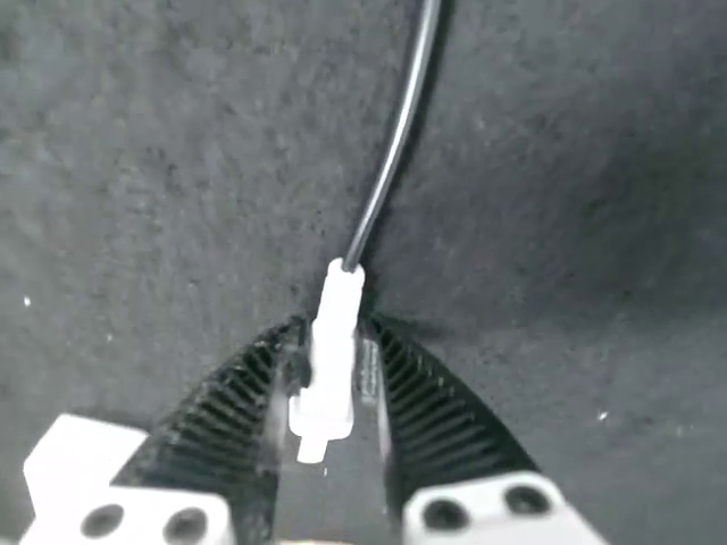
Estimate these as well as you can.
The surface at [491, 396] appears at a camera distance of 13.2 cm.
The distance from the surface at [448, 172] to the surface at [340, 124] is 2.1 cm.
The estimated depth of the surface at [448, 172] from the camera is 9.4 cm.
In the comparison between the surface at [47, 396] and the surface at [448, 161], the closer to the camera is the surface at [448, 161].
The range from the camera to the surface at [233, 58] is 8.4 cm.
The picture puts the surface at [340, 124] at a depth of 8.9 cm.
